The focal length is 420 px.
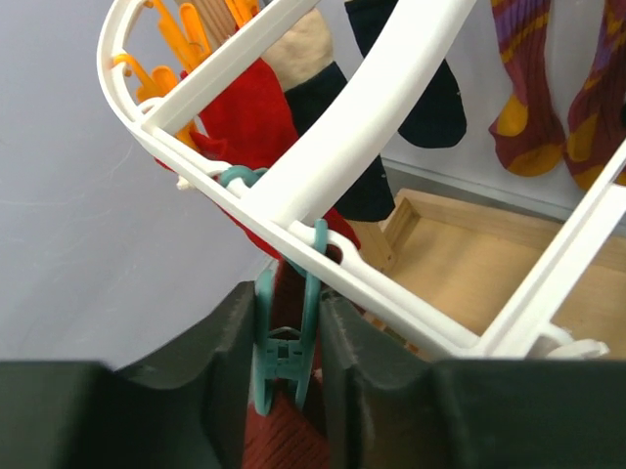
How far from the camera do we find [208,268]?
74.6cm

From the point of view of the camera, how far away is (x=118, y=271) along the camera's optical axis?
631mm

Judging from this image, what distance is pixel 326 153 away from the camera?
0.154 metres

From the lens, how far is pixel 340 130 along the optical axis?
156mm

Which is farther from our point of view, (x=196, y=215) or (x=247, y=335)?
(x=196, y=215)

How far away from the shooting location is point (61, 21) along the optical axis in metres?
0.472

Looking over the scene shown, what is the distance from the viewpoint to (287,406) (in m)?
0.128

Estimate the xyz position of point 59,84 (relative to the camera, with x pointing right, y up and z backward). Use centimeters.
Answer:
(-30.6, 18.1, -49.3)

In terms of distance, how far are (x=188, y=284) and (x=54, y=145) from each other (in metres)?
0.312

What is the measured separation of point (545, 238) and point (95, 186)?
1.973ft

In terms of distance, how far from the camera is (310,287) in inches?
5.17

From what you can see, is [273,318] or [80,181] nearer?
[273,318]

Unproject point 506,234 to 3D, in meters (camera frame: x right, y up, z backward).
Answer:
(0.264, 0.001, -0.590)

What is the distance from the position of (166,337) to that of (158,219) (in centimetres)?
22.5

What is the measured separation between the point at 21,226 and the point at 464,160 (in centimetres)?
62.5

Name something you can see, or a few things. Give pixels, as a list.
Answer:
- hanger [373, 94]

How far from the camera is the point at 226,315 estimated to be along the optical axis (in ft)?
0.351

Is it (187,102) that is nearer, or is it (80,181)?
(187,102)
